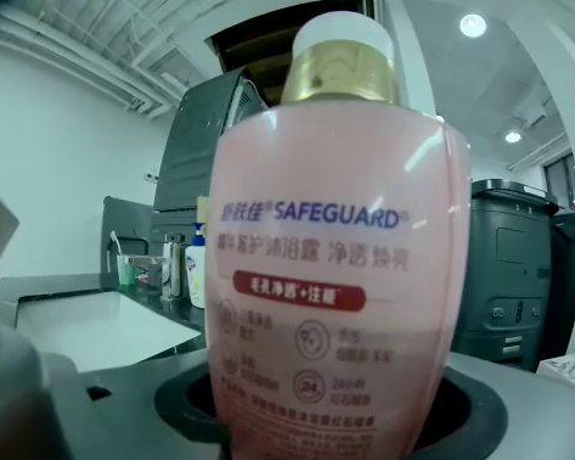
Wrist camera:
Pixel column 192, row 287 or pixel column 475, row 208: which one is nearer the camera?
pixel column 192, row 287
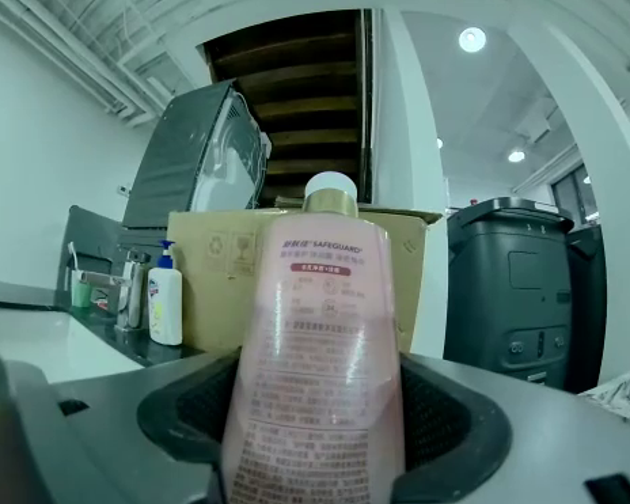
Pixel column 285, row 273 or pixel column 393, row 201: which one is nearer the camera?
pixel column 285, row 273
